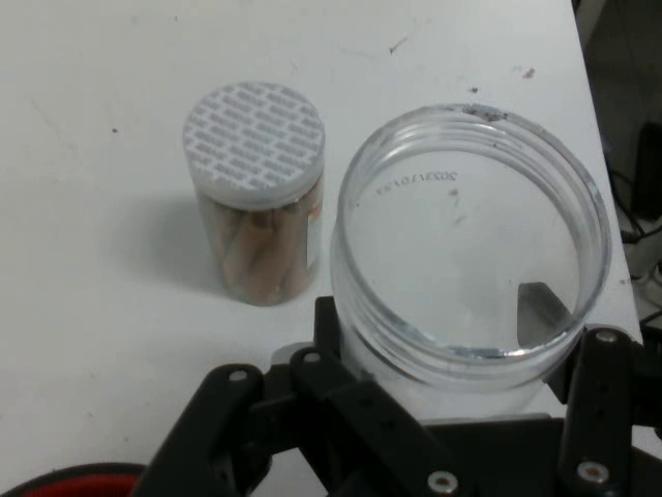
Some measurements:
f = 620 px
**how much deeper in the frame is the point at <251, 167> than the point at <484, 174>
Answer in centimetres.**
9

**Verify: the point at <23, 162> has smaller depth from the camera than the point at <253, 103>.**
no

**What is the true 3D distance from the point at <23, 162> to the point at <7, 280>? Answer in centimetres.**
9

